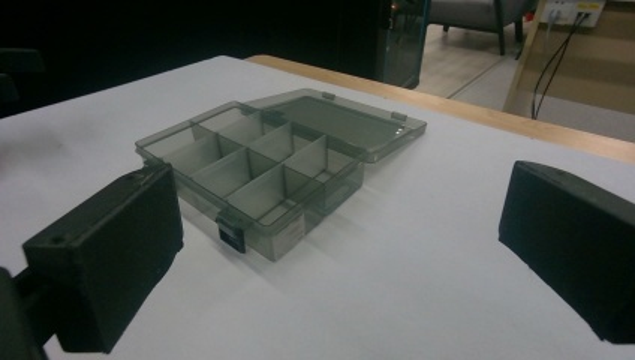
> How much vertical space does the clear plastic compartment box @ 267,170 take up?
about 4.2 cm
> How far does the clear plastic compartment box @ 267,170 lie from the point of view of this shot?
about 30.9 cm
